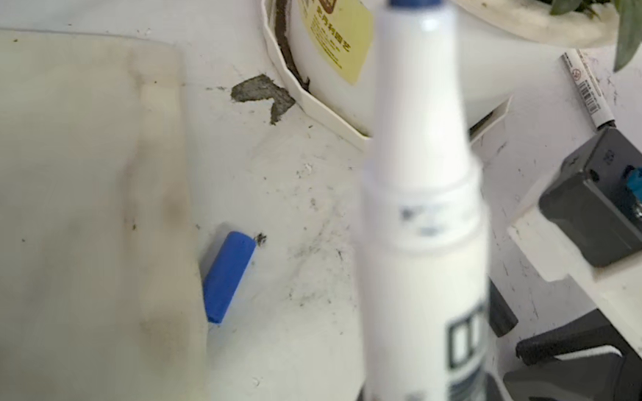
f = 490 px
the surface at x=57, y=242 z-depth = 218 mm
excess range of the surface at x=202, y=186 relative to the surface at x=10, y=328 = 44 mm
the surface at x=212, y=374 depth value = 229 mm
farther-by the surface at x=582, y=86 vs the surface at x=90, y=126 = 97 mm
dist the surface at x=90, y=126 to the surface at x=202, y=186 = 51 mm
